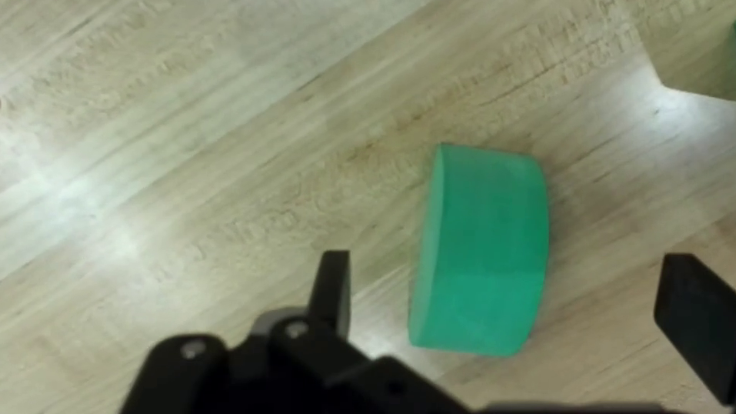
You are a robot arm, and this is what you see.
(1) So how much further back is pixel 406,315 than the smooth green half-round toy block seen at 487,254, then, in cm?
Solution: 6.4
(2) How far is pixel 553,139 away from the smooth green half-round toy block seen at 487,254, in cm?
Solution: 6.9
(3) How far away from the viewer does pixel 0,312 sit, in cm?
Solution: 25.9
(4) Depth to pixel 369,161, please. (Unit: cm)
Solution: 23.6
